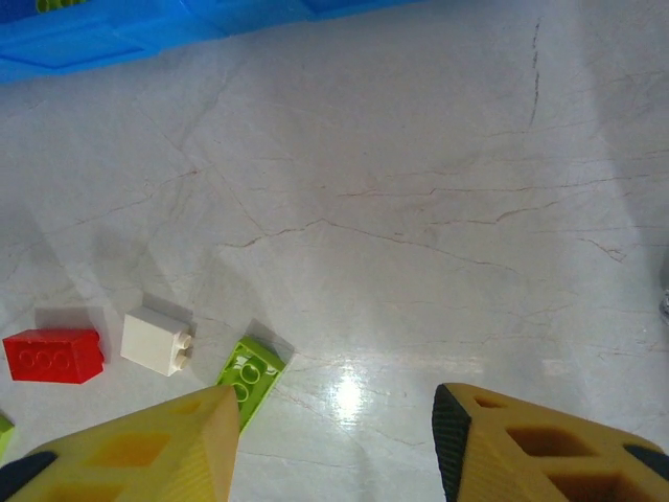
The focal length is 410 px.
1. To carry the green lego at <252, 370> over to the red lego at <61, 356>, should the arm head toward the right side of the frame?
No.
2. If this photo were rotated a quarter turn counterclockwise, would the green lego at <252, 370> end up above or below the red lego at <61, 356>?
Above.
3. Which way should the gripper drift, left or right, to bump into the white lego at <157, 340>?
Left.
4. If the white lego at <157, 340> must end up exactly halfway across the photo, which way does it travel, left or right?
Right.
